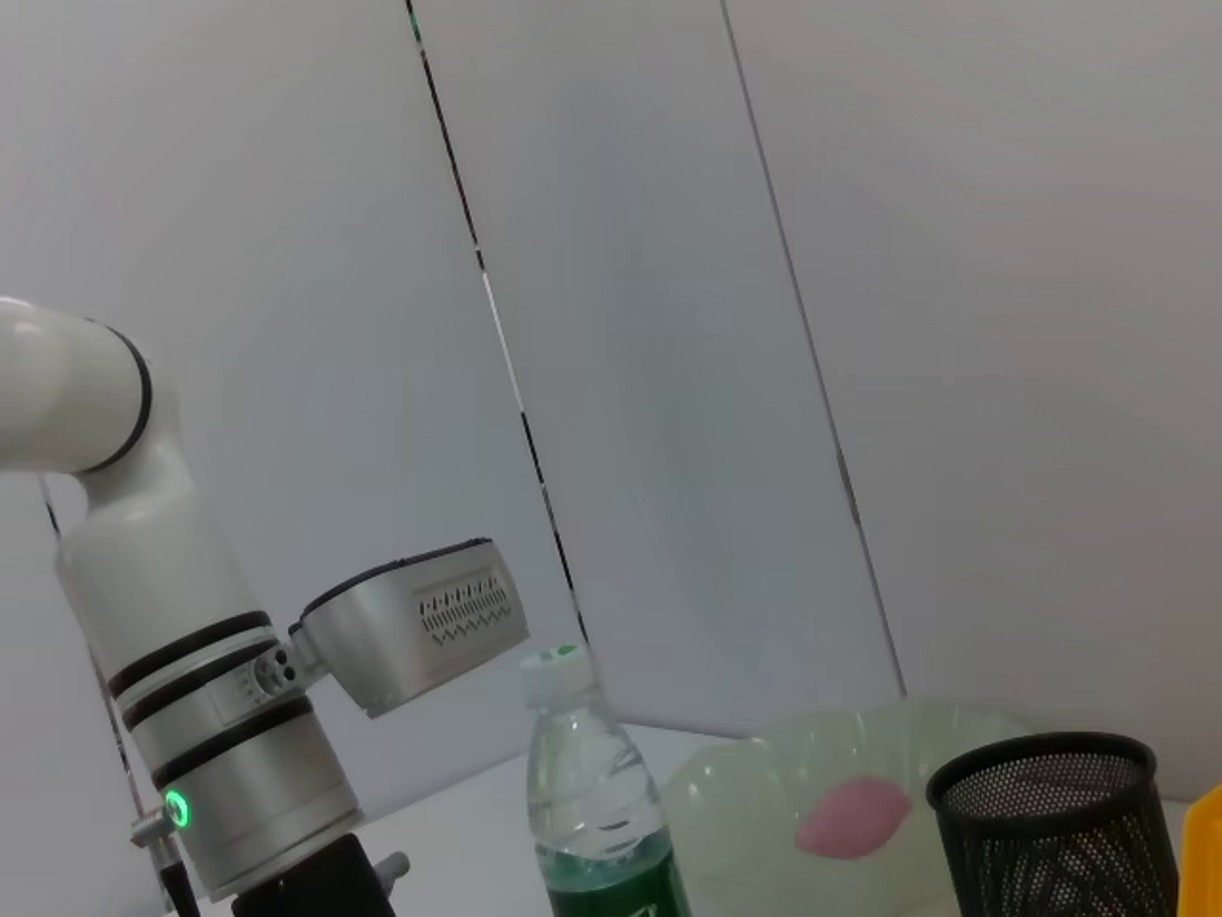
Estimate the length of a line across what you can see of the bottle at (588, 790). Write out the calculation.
True size ≈ 5.4 cm
Opposite edges: (529, 807), (647, 775)
Size in pixels = √((647 − 529)² + (807 − 775)²) = 122 px
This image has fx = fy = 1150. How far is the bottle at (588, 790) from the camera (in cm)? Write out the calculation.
Depth = focal length × true size ÷ size in pixels = 1150 × 5.4 ÷ 122 = 50.9 cm
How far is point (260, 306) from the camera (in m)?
0.970
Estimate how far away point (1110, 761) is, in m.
0.453
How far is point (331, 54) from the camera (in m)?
1.011
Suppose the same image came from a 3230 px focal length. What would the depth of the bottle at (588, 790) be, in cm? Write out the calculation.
Depth = focal length × true size ÷ size in pixels = 3230 × 5.4 ÷ 122 = 143.0 cm
